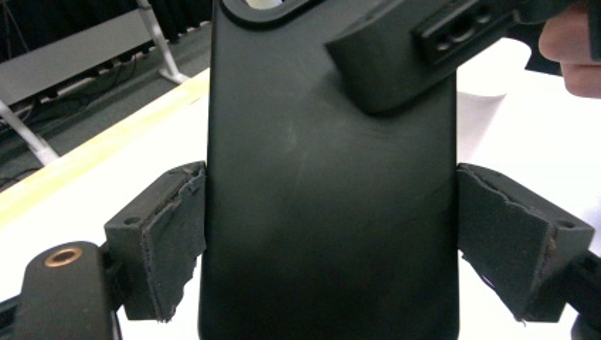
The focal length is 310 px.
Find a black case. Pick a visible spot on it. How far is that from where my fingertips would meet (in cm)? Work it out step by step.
Where the fingertips would meet: pixel (327, 175), depth ≈ 11.2 cm
Black case: pixel (330, 257), depth ≈ 8.5 cm
Forward = object depth - fingertip depth = 8.5 - 11.2 = -2.7 cm
Right of the fingertips ≈ -0.1 cm
Down from the fingertips ≈ 2.2 cm
Distance = √(forward² + right² + down²) = √((-2.7)² + (-0.1)² + 2.2²) = 3.5 cm
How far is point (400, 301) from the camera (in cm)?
8.4
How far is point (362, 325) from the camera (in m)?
0.084
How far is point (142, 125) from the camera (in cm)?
44.5
